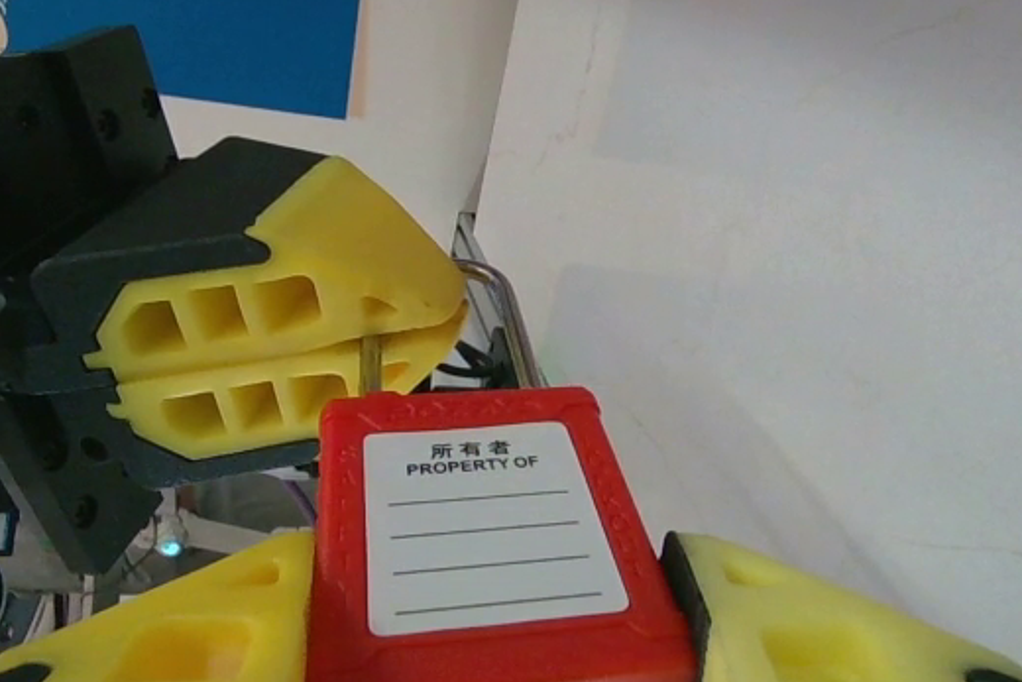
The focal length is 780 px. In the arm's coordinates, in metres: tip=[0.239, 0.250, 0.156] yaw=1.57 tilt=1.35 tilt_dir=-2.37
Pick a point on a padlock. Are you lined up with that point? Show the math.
Padlock: pixel (496, 620)
Where the gripper would land if lowered straight down: right of the picture
Gap right in the picture ≈ 0.017 m (as if seen from straight overhead; perspective puts the point's pixel left of the landing spot)
Gap up in the picture ≈ -0.003 m
Picture right, in the arm's axes = (cos(yaw), sin(yaw)) = (cos(1.57), sin(1.57)) = (0.001, 1.000)
Picture up, in the arm's axes = (-sin(yaw), cos(yaw)) = (-1.000, 0.001)
Move = gap right × picture right + gap up × picture up = 0.017 × (0.001, 1.000) + (-0.003) × (-1.000, 0.001) = (0.003, 0.017) m
Goal = tip + move = (0.239, 0.250) + (0.003, 0.017) = (0.242, 0.267) m
Distance to move = √(0.003² + 0.017²) = 0.017 m
Lined up (within 0.02 m)? 0.017 < 0.02, so yes
